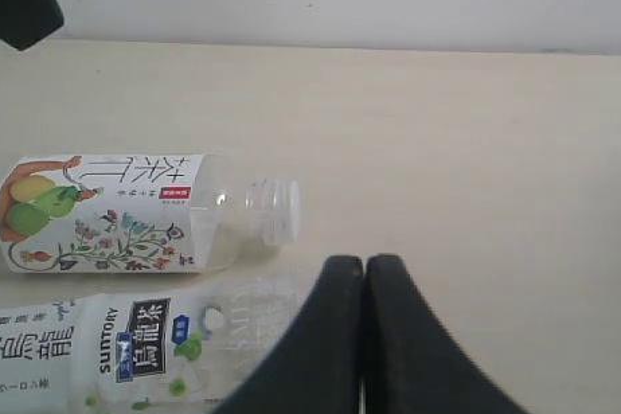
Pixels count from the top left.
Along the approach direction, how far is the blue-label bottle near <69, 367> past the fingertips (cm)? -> 12.2 cm.
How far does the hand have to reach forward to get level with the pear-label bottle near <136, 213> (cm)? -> 22.9 cm.
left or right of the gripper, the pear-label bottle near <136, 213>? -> Left.
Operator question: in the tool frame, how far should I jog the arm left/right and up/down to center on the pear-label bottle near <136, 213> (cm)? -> Left: 12.2 cm and down: 10.7 cm.
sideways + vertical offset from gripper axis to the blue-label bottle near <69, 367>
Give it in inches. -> Left: 4.7 in and down: 4.7 in.
